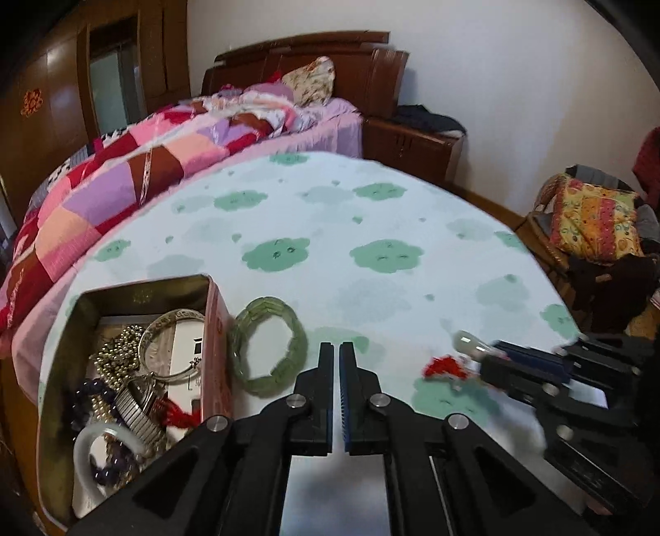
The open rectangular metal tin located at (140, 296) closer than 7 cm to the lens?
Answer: Nope.
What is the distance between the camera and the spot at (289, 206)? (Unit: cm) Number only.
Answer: 30.0
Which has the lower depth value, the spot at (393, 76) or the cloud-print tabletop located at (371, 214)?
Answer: cloud-print tabletop located at (371, 214)
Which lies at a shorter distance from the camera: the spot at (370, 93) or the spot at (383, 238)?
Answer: spot at (383, 238)
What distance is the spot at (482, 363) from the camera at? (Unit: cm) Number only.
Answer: 12.1
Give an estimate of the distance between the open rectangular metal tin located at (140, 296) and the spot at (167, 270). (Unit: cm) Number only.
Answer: 6.5
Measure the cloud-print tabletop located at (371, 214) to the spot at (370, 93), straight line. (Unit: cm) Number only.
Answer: 139.6
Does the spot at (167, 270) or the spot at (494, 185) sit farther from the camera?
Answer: spot at (494, 185)
